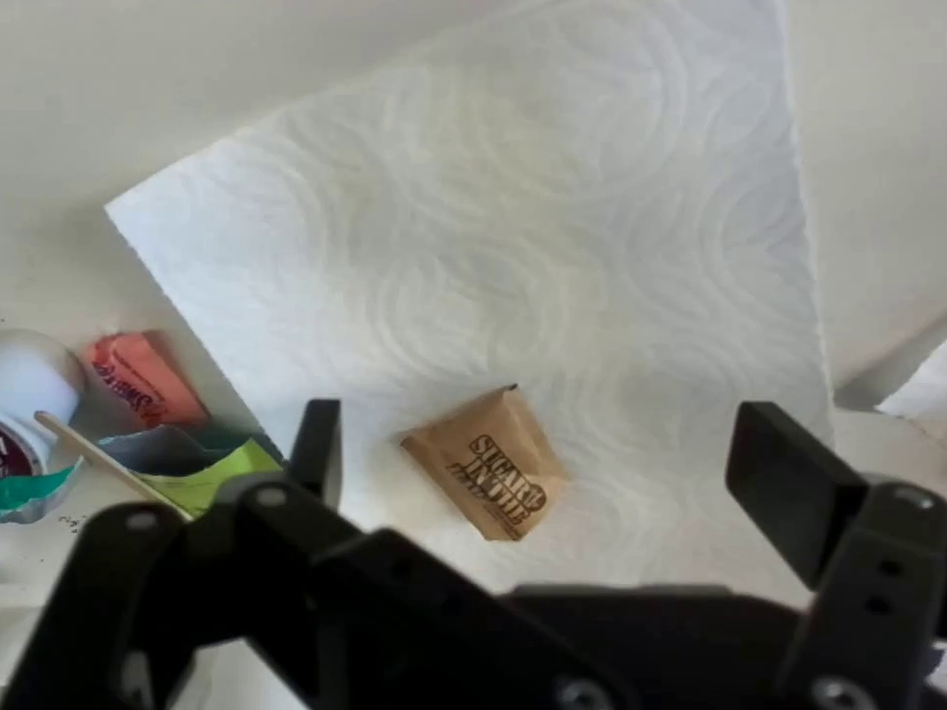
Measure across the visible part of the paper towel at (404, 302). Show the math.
Physical size ≈ 18.9 cm
Opposite edges: (172, 302), (817, 302)
Apparent size = 817 - 172 = 645 px
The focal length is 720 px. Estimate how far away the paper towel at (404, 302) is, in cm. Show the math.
Depth = focal length × physical size / apparent size = 720 × 18.9 / 645 = 21.1 cm
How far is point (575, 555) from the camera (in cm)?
29.4
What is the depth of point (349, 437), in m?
0.259
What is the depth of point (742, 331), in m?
0.217
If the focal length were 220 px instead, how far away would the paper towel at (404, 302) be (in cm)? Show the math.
Depth = focal length × physical size / apparent size = 220 × 18.9 / 645 = 6.4 cm
